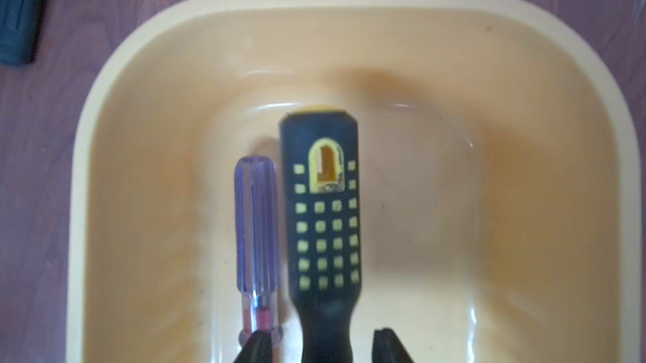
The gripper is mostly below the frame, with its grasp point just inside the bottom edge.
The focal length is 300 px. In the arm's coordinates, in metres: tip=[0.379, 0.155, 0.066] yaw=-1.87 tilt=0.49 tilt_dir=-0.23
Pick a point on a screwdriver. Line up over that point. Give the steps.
Screwdriver: at (319, 148)
Where the gripper would land: (327, 349)
Offset right in the image ~ -0.003 m
Offset up in the image ~ 0.060 m
Image right, in the arm's axes = (cos(yaw), sin(yaw)) = (cos(-1.87), sin(-1.87)) = (-0.295, -0.956)
Image up, in the arm's axes = (-sin(yaw), cos(yaw)) = (0.956, -0.295)
Move = offset right * image right + offset up * image up = -0.003 * (-0.295, -0.956) + 0.060 * (0.956, -0.295) = (0.058, -0.015) m
Goal = tip + move = (0.379, 0.155) + (0.058, -0.015) = (0.437, 0.140) m
Length of the move = sqrt(0.058**2 + (-0.015)**2) = 0.060 m
Lined up before moving (within 0.02 m)? 0.060 >= 0.02, so no
